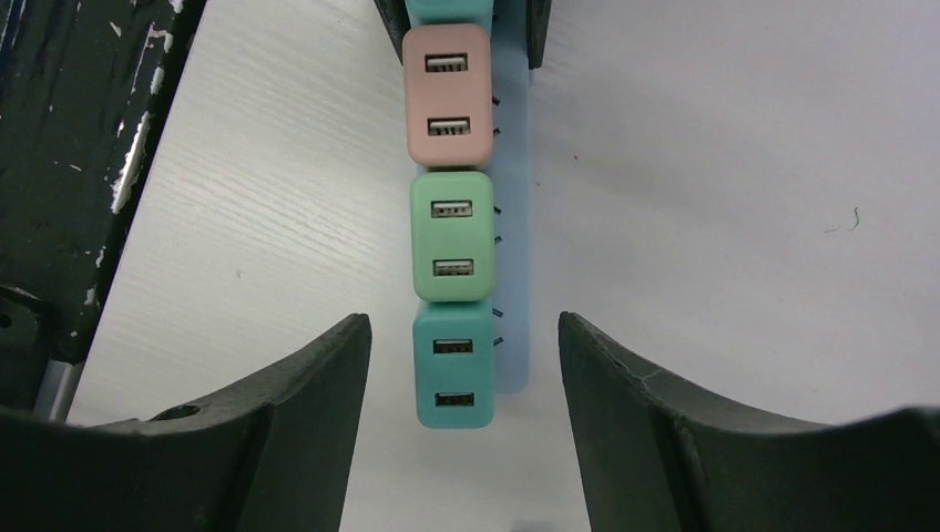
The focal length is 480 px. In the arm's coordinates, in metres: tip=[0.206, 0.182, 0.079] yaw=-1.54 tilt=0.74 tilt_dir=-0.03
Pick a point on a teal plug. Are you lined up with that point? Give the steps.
Teal plug: at (451, 329)
Where the gripper would land if lowered straight down: (462, 321)
Gap right in the picture ≈ -0.004 m
Gap up in the picture ≈ -0.003 m
Picture right, in the arm's axes = (cos(yaw), sin(yaw)) = (cos(-1.54), sin(-1.54)) = (0.031, -1.000)
Picture up, in the arm's axes = (-sin(yaw), cos(yaw)) = (1.000, 0.031)
Move = gap right · picture right + gap up · picture up = -0.004 · (0.031, -1.000) + (-0.003) · (1.000, 0.031) = (-0.003, 0.004) m
Target = tip + move = (0.206, 0.182) + (-0.003, 0.004) = (0.203, 0.186) m
Distance to move = √((-0.003)² + 0.004²) = 0.005 m
Lined up (within 0.02 m)? 0.005 < 0.02, so yes
